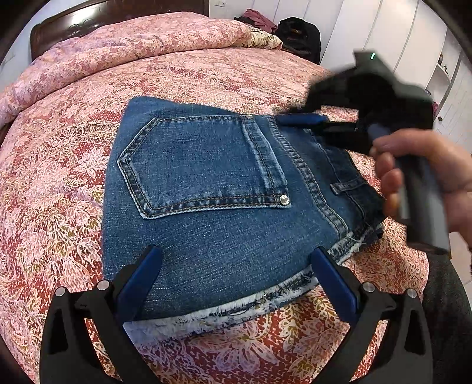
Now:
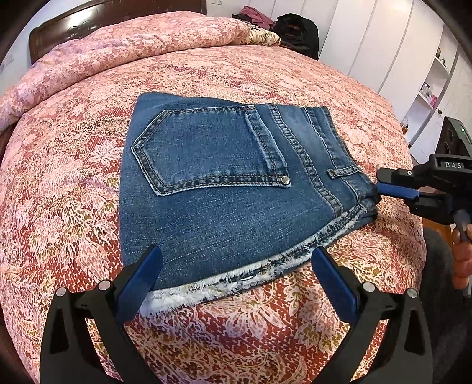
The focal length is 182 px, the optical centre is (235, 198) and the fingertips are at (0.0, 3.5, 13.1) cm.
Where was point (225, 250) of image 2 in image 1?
[215, 282]
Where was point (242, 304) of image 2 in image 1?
[233, 338]
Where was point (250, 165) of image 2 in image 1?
[245, 184]
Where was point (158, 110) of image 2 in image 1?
[148, 118]
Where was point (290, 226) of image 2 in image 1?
[289, 254]
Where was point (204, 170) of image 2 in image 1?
[193, 191]
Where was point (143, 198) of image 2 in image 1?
[129, 221]
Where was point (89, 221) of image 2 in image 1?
[73, 239]
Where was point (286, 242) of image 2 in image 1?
[284, 272]
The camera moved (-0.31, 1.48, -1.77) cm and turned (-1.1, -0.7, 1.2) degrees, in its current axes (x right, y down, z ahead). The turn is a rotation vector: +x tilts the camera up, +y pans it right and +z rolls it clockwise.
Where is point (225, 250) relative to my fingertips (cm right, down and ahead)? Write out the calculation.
In image 1: (215, 282)
Lens distortion: too large to triangulate
Depth by eye ≈ 11.8 cm
Right of the camera = (x - centre x) × depth / focal length = (225 - 235) × 11.8 / 182 = -0.6 cm
Down from the camera = (y - centre y) × depth / focal length = (250 - 198) × 11.8 / 182 = 3.4 cm
From the fingertips = (right, down, depth) - fingertips = (-0.6, 3.4, 11.8) - (0.0, 3.5, 13.1) = (-0.6, -0.1, -1.3) cm
Would closing now pinch that exact spot? yes
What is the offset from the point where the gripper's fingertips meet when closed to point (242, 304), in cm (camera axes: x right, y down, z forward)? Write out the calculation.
In image 1: (233, 338)
Lens distortion: too large to triangulate
Depth by eye ≈ 11.1 cm
Right of the camera ≈ 0.4 cm
Down from the camera ≈ 7.3 cm
From the fingertips = (right, down, depth) - fingertips = (0.4, 7.3, 11.1) - (0.0, 3.5, 13.1) = (0.4, 3.8, -2.0) cm
Would closing now pinch that exact spot? no
